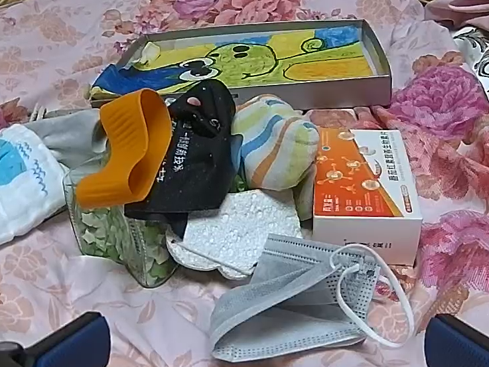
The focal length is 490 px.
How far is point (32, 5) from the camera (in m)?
0.736
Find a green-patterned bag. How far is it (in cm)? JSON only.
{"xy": [116, 233], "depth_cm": 35.6}
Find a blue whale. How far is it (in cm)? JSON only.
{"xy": [4, 165], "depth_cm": 36.5}
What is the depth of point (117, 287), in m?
0.338
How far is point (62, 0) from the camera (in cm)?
77.6
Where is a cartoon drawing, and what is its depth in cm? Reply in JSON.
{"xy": [261, 64], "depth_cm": 67.0}
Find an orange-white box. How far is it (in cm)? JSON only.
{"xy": [361, 196], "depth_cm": 34.4}
